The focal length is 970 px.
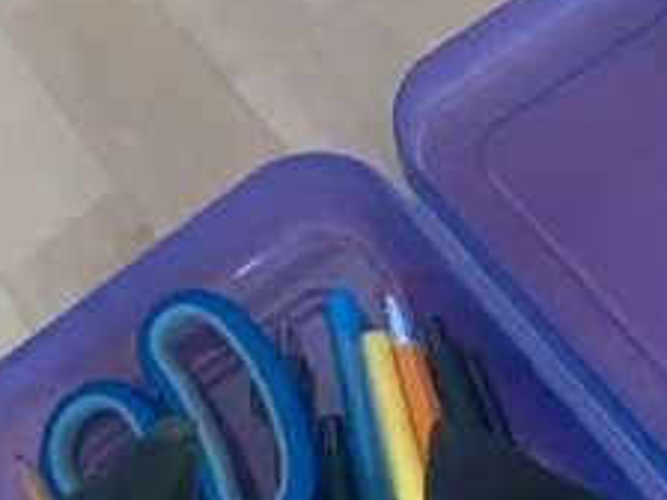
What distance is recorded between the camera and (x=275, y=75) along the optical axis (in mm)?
308

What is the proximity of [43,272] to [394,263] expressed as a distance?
109 millimetres

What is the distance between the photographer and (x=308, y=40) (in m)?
0.311

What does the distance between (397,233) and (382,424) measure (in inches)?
1.96

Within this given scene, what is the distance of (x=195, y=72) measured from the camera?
12.30 inches

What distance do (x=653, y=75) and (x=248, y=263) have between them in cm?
12.8

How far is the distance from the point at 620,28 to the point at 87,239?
0.553 feet

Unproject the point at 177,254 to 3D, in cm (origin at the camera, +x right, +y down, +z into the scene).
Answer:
(-4.2, 0.1, 25.7)

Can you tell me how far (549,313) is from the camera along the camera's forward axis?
0.264 metres

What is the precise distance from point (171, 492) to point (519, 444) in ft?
0.589

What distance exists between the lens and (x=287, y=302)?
0.899 feet

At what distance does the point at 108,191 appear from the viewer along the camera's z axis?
0.301 meters

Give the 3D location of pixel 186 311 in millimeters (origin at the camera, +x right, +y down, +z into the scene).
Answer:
(-39, 16, 254)

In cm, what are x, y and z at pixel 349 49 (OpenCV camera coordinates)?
(0.4, -6.2, 30.8)

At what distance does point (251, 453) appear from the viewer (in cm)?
24.8

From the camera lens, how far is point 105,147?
1.007 ft

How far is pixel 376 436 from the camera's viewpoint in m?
0.248
